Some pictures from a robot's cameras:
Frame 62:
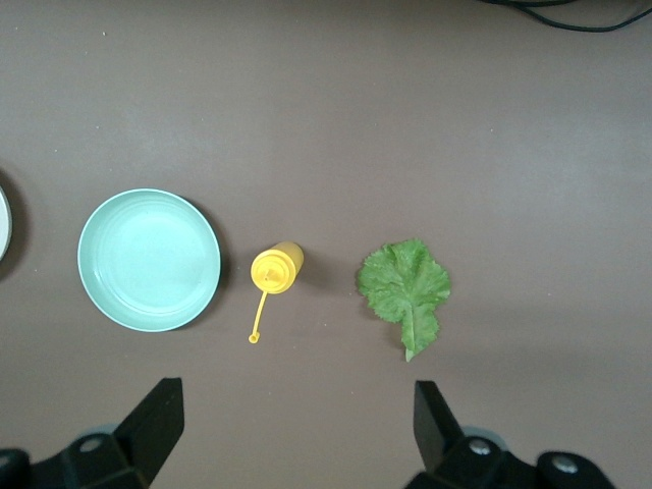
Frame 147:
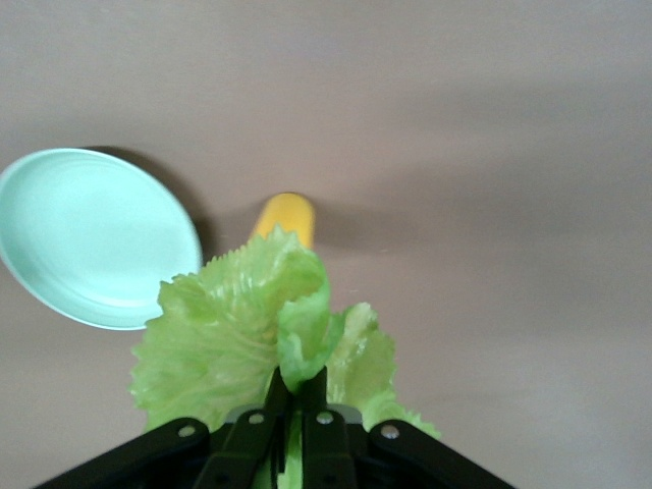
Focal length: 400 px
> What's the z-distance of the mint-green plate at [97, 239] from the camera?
40.1 cm
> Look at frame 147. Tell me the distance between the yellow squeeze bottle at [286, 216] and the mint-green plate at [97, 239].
21.4 cm
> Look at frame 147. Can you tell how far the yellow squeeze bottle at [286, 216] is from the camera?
33.2 cm
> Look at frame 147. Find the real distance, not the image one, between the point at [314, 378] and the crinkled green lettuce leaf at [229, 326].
3.8 cm
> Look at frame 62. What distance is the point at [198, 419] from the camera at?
58.9 cm
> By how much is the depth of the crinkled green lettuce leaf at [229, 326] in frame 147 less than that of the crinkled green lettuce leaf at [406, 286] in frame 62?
39.7 cm
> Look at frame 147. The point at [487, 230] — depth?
39.0 cm
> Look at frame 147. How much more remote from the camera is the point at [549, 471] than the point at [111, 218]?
17.5 cm
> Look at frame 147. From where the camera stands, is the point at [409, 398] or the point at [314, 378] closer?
the point at [314, 378]
